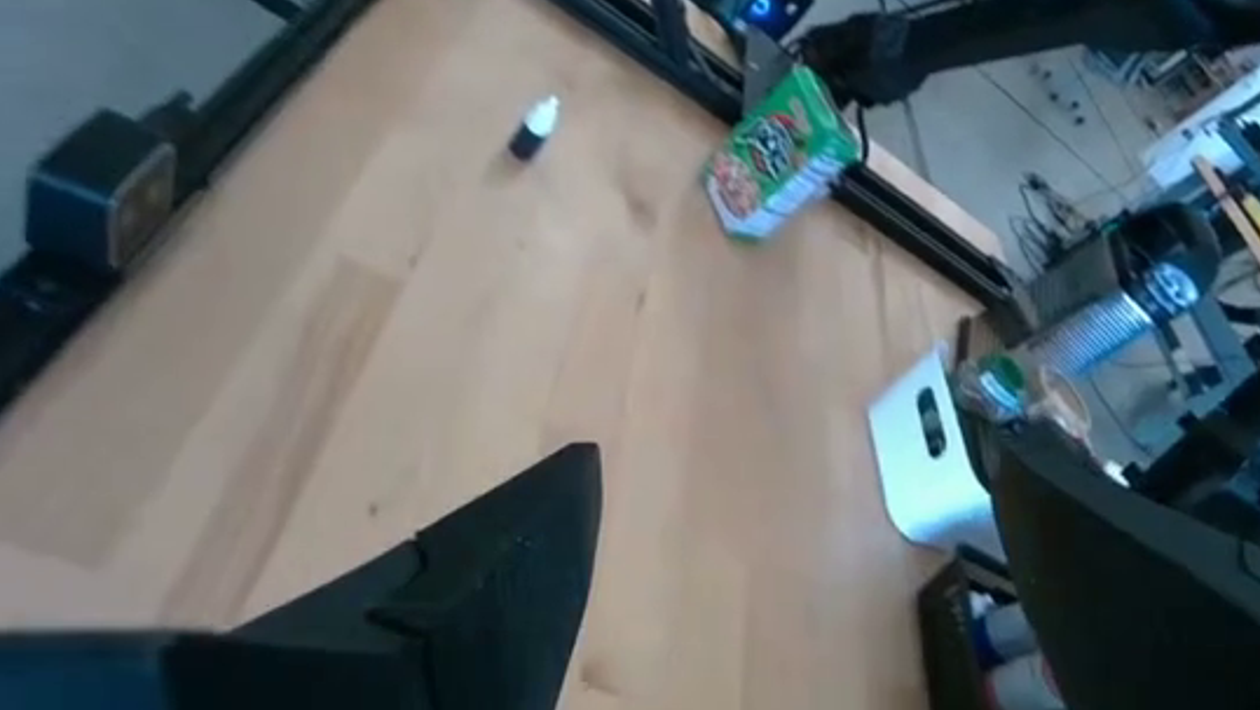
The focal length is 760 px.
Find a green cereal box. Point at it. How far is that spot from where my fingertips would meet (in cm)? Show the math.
Where the fingertips would meet: at (807, 478), depth ~ 10.9 cm
Green cereal box: at (788, 153), depth ~ 59.0 cm
Forward = object depth - fingertip depth = 59.0 - 10.9 = 48.1 cm
Right of the fingertips ~ 3.1 cm
Down from the fingertips ~ -16.9 cm
Straight-line distance = sqrt(forward**2 + right**2 + down**2) = sqrt(48.1**2 + 3.1**2 + (-16.9)**2) = 51.1 cm
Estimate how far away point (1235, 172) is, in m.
3.754
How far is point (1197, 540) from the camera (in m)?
0.075
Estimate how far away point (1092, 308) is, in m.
0.662
